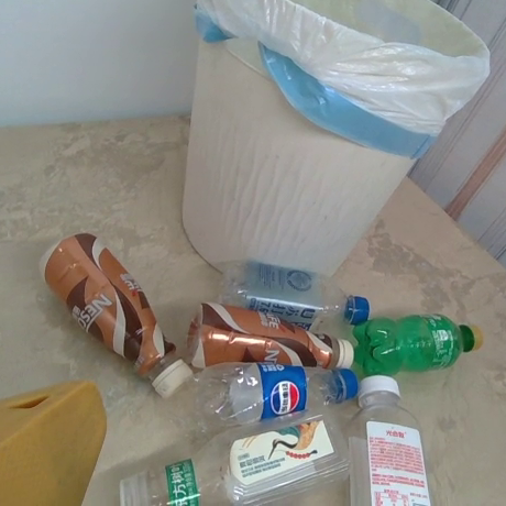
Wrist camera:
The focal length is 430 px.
[request] If this photo were flipped left to right, would the brown-orange bottle at [107, 301] appear to the left or right of the green bottle at [415, 341]?
[reply] right
[request] If I want a cropped picture showing the green bottle at [415, 341] without the brown-orange bottle at [107, 301], should I cut from the right or left side?
[reply] left
